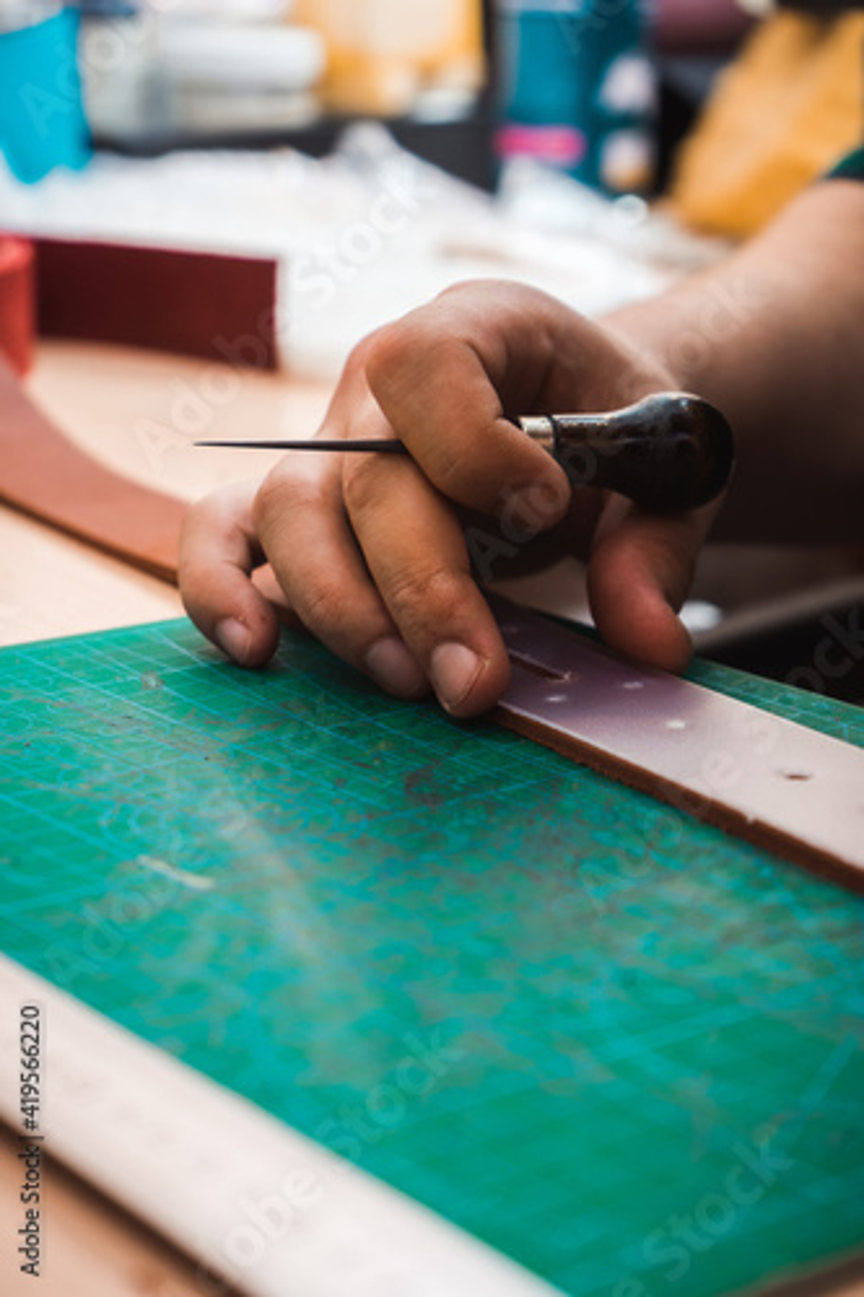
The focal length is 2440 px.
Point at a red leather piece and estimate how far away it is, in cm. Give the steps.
Location: (159, 299)
Edges: (37, 281), (273, 317)
Apparent size = sqrt((273 - 37)^2 + (317 - 281)^2) = 239 px
Actual size: about 9.7 cm
Distance = focal length * actual size / apparent size = 2440 * 9.7 / 239 = 99.0 cm
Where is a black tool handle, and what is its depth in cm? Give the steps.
Location: (649, 452)
Edges: (525, 421), (732, 457)
Apparent size = sqrt((732 - 525)^2 + (457 - 421)^2) = 210 px
Actual size: about 5.2 cm
Distance = focal length * actual size / apparent size = 2440 * 5.2 / 210 = 60.4 cm
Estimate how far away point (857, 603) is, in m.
0.837
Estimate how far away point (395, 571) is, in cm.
57.5
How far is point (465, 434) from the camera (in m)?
0.575
